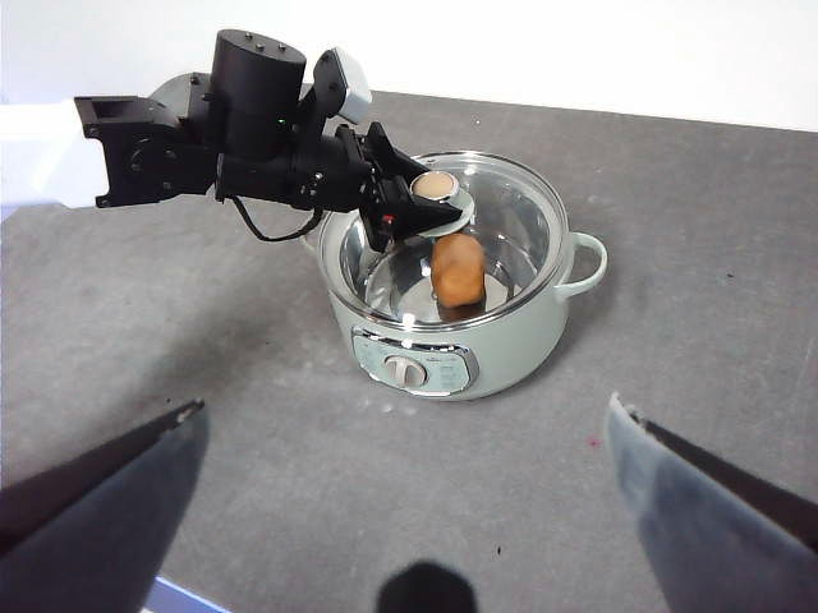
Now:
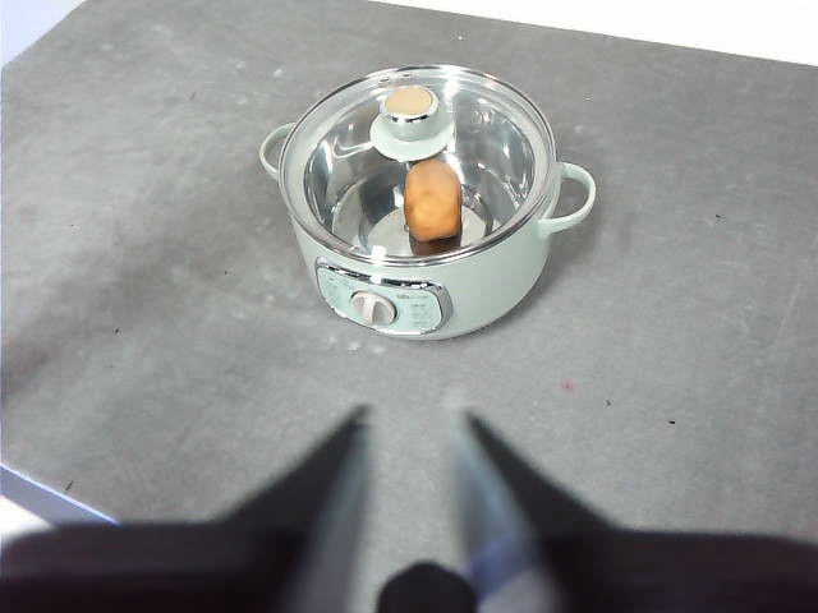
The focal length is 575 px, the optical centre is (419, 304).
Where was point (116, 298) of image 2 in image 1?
[168, 369]
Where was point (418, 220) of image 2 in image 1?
[445, 288]
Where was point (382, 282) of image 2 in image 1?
[413, 347]
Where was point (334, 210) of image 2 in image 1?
[366, 282]
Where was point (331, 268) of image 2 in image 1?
[365, 335]
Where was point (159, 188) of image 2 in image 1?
[207, 267]
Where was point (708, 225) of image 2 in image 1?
[721, 284]
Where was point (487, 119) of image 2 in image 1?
[505, 196]
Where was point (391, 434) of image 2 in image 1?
[425, 493]
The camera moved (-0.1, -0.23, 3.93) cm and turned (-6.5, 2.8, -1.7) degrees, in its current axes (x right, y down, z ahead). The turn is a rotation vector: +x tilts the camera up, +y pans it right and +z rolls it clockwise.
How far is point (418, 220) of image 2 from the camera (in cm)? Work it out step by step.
Match in image 1: (445, 288)
Lens distortion: small
With the camera's turn undone = (445, 288) rotated by (6.5, -2.8, 1.7) degrees = (418, 223)
Shift in y = 223 − 220 = 3 px, too small to triangulate
Depth by eye ≈ 52.7 cm
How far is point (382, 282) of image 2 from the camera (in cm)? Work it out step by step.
Match in image 1: (413, 347)
Lens distortion: small
With the camera's turn undone = (413, 347) rotated by (6.5, -2.8, 1.7) degrees = (385, 281)
Shift in x = 385 − 382 = 3 px, too small to triangulate
Depth by eye ≈ 45.4 cm
